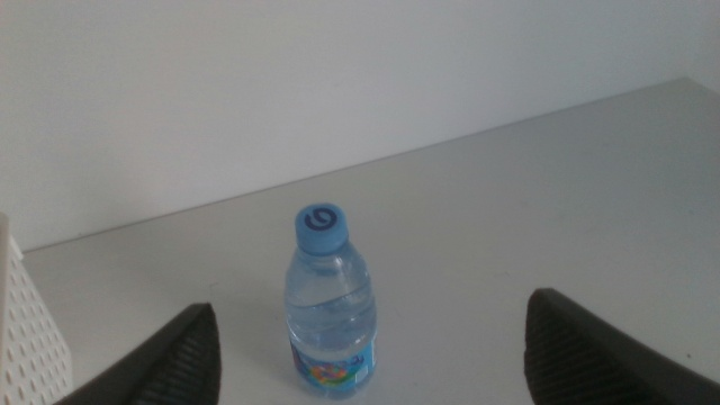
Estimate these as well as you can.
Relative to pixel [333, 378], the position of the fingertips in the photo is higher.
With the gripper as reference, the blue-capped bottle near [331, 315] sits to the left.
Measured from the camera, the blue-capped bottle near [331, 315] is 32.7 cm away.
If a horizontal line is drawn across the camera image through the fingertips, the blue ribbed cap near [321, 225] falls above it.
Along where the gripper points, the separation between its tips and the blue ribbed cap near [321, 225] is 17.4 cm.
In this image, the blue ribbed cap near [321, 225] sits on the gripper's left.
